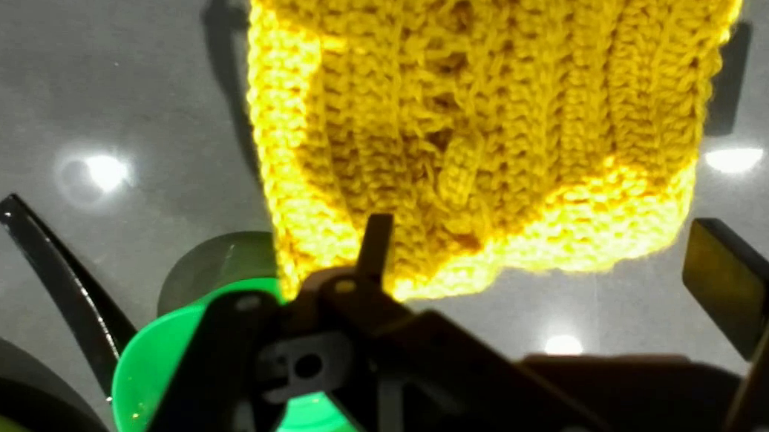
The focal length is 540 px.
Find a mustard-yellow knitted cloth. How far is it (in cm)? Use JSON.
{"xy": [483, 58], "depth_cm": 18.0}
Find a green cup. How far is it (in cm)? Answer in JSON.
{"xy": [315, 425], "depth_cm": 28.5}
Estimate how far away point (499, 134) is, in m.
0.193
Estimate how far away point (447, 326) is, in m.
0.096
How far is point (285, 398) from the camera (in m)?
0.114
